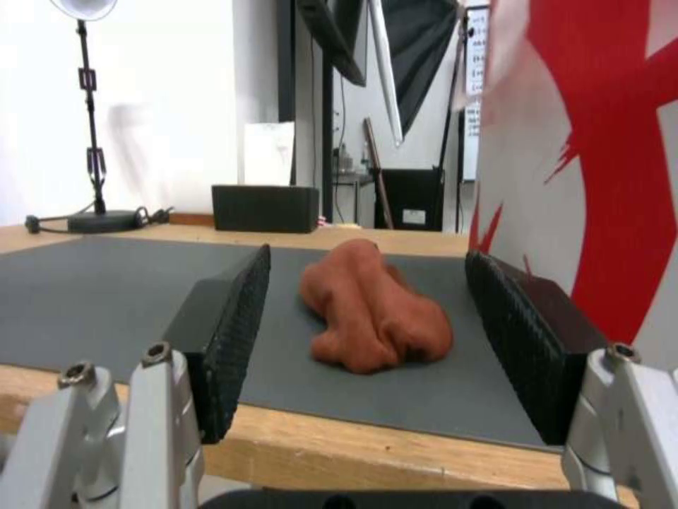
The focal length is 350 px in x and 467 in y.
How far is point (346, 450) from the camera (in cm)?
18.2
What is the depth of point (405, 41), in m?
1.293
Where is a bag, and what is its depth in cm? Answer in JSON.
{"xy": [600, 177], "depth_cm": 21.4}
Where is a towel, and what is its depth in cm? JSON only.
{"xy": [370, 308], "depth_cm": 27.4}
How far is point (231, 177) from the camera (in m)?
0.895
